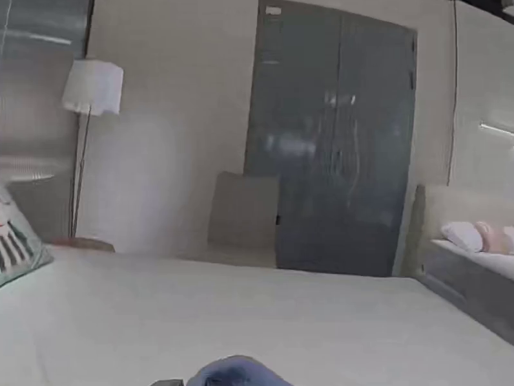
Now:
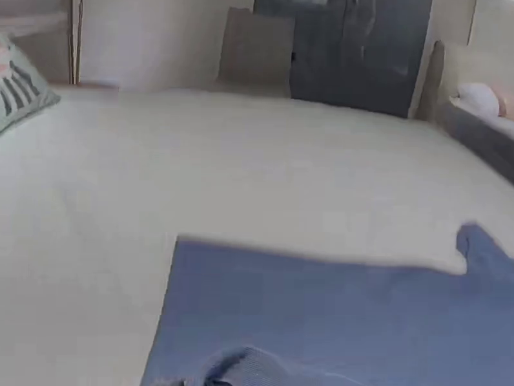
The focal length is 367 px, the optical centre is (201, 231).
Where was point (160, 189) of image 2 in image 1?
[132, 368]
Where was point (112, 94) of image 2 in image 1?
[102, 258]
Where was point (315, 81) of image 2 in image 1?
[303, 236]
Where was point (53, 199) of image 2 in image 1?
[34, 369]
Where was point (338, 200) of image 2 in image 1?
[302, 378]
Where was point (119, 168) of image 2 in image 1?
[97, 342]
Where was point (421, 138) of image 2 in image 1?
[398, 294]
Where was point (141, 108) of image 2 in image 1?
[127, 276]
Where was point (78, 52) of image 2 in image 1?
[78, 202]
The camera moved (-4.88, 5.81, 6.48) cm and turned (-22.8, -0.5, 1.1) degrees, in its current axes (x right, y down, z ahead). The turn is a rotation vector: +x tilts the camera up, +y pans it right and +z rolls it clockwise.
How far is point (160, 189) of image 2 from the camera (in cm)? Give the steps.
Same point in image 1: (132, 368)
Lens distortion: too large to triangulate
Depth by eye: about 62.4 cm
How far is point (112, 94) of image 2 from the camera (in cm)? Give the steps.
Same point in image 1: (102, 258)
Lens distortion: too large to triangulate
Depth by eye: about 118.8 cm
